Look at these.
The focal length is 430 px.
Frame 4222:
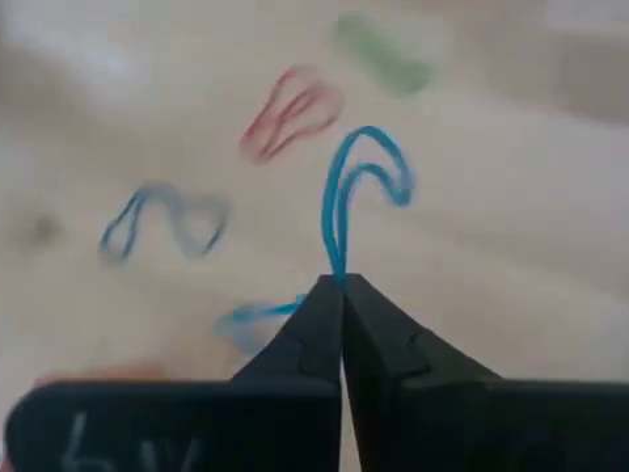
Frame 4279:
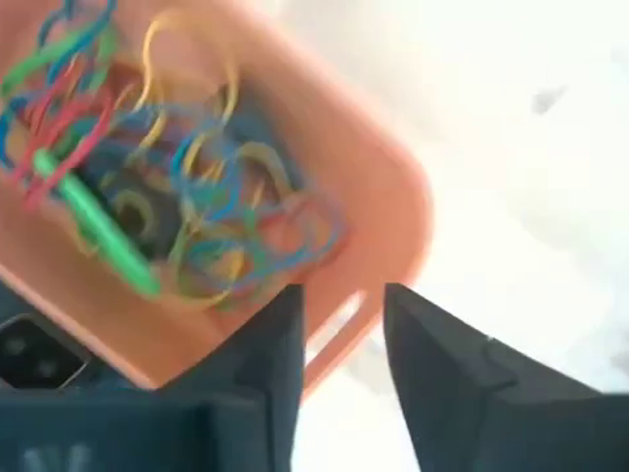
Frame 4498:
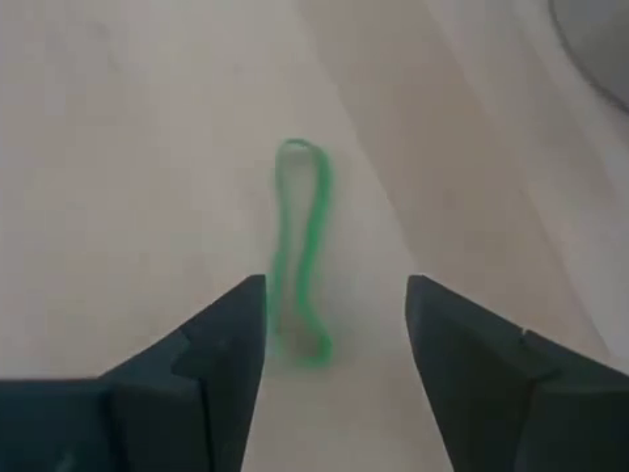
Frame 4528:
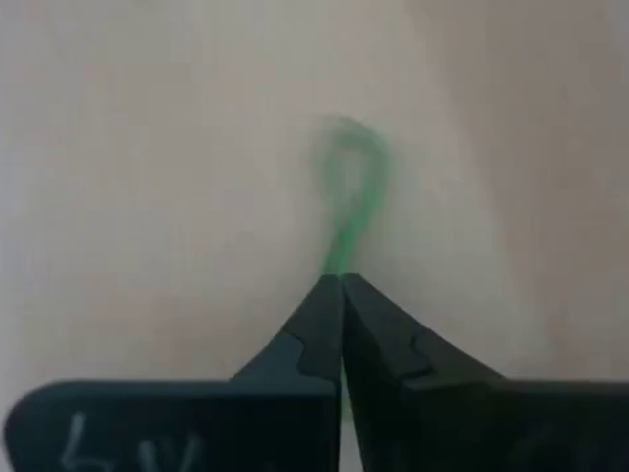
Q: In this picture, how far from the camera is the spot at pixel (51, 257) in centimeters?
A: The camera is 11.8cm from the spot at pixel (51, 257).
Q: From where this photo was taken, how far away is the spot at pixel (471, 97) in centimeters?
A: It's roughly 11.9cm from the lens.
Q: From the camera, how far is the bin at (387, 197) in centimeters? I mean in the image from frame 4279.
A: Estimated at 17.0cm.
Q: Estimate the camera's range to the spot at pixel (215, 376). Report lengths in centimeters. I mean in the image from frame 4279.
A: The depth is 6.1cm.
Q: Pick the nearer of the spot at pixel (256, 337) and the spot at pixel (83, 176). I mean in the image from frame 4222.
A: The spot at pixel (256, 337) is nearer the lens.
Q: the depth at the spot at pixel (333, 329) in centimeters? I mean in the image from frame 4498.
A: It's 14.0cm away.
